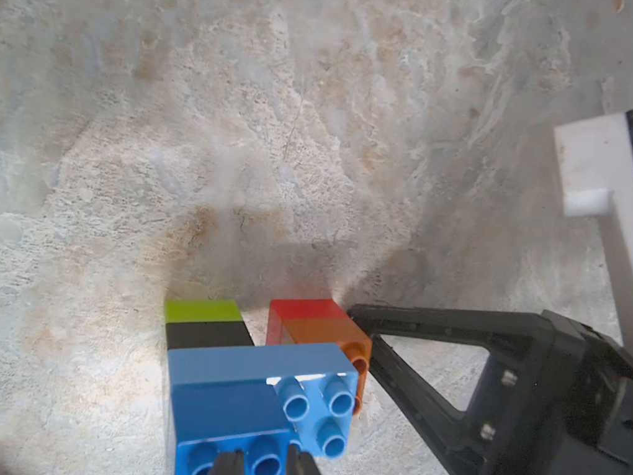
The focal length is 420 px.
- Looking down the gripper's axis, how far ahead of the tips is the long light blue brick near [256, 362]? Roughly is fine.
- 43 mm
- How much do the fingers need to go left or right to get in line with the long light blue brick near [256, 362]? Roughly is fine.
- 3 mm left
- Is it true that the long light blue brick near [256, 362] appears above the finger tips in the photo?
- yes
